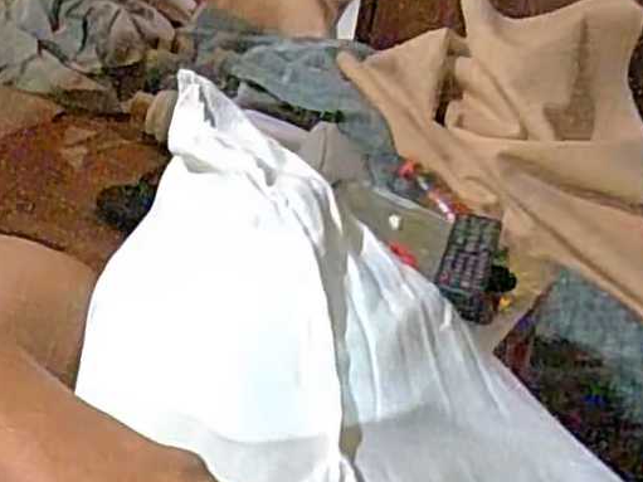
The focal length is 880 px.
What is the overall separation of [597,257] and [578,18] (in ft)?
1.098

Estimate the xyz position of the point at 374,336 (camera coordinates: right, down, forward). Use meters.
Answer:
(0.017, 0.033, 0.327)

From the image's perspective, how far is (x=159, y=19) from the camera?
1.432 m

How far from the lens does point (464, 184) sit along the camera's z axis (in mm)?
1104

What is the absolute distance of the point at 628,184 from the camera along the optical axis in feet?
3.769

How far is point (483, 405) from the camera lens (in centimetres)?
33.9

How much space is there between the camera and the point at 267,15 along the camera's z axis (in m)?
1.562

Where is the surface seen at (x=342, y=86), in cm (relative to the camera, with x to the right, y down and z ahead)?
(2.6, -21.0, 119.0)

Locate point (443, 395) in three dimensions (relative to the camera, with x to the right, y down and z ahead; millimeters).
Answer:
(41, 54, 328)

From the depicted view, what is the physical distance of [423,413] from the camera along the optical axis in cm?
31.7

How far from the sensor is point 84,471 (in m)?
0.244

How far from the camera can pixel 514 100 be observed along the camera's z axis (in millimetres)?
1138

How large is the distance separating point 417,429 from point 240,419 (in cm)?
6.0

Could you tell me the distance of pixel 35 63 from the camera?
1420 mm

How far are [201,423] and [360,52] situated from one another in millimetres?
1080
